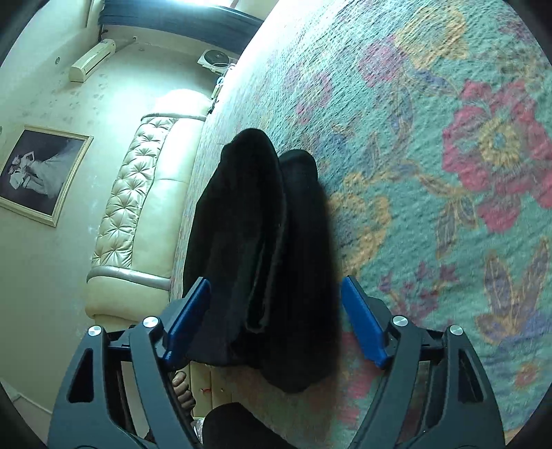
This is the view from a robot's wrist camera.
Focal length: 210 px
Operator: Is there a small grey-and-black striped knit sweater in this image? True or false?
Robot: false
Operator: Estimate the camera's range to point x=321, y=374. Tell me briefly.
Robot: 11.6 cm or so.
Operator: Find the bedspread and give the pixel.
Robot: x=431, y=155
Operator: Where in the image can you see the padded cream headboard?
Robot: x=138, y=207
